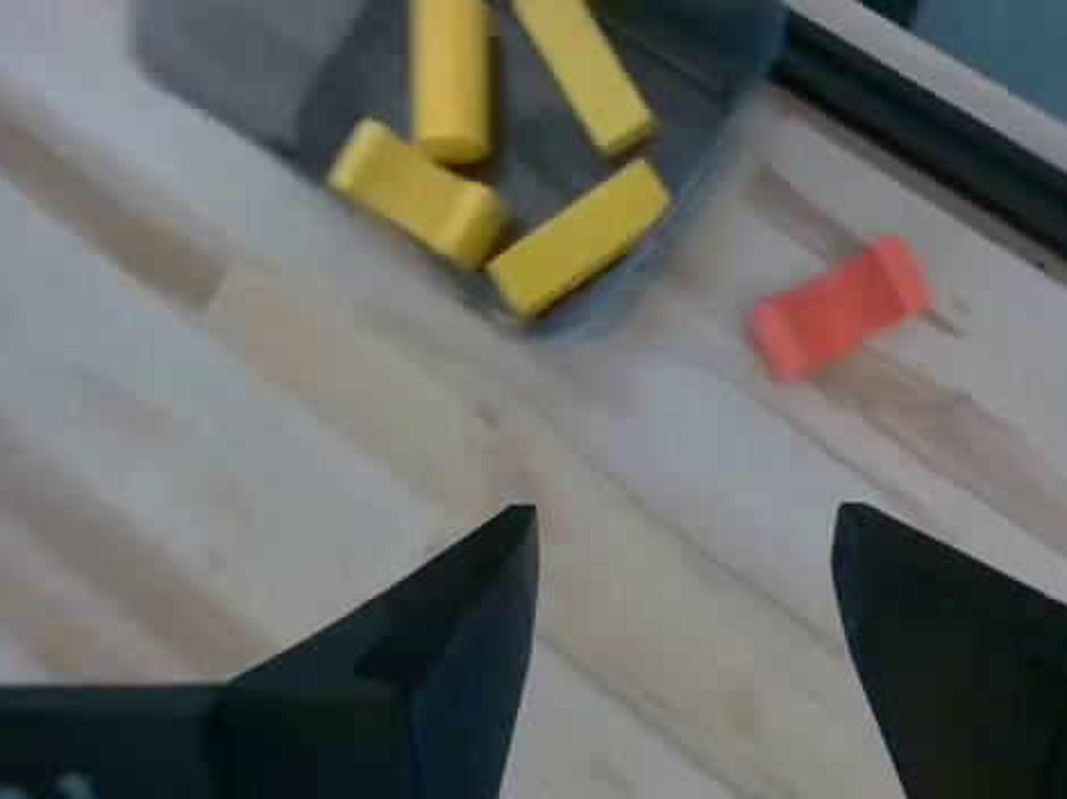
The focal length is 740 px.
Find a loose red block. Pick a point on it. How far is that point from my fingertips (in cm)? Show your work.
Where the fingertips would meet: pixel (692, 539), depth ~ 10.9 cm
Loose red block: pixel (836, 307), depth ~ 27.4 cm
Ahead = object depth - fingertip depth = 27.4 - 10.9 = 16.5 cm
Right of the fingertips ~ 7.0 cm
Down from the fingertips ~ -5.8 cm
Straight-line distance = sqrt(ahead**2 + right**2 + down**2) = sqrt(16.5**2 + 7.0**2 + (-5.8)**2) = 18.8 cm
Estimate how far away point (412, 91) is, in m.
0.321
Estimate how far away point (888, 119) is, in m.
0.285
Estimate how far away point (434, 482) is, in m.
0.315
